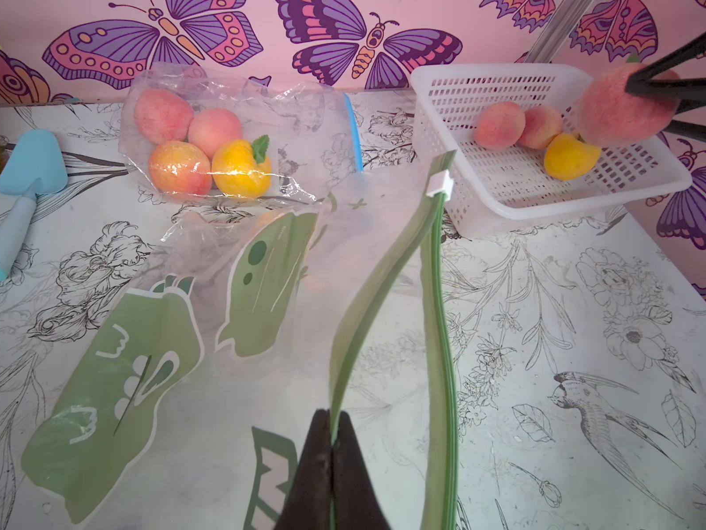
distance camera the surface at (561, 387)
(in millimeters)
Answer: 373 millimeters.
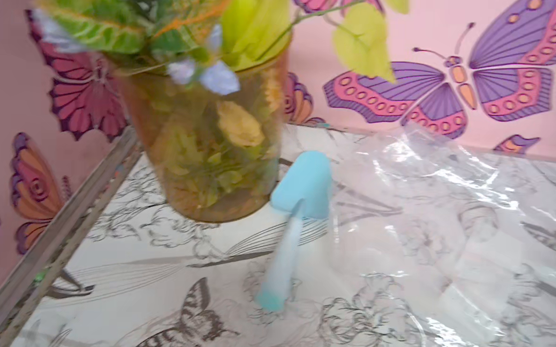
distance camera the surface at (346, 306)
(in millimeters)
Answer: 284 millimeters.
